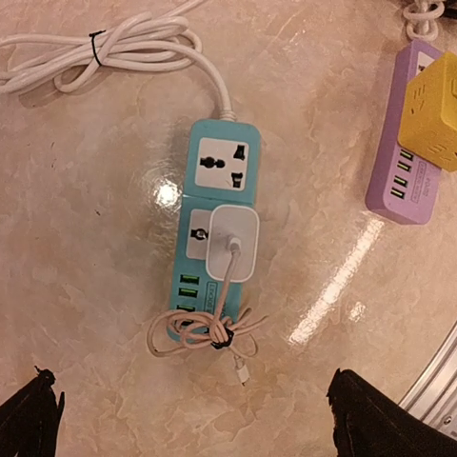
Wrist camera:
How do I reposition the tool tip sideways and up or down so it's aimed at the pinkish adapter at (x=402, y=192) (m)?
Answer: 0.159 right, then 0.017 up
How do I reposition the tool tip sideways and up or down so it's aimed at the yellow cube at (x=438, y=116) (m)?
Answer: 0.153 right, then 0.079 up
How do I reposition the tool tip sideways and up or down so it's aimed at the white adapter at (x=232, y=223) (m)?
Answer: 0.024 right, then 0.009 up
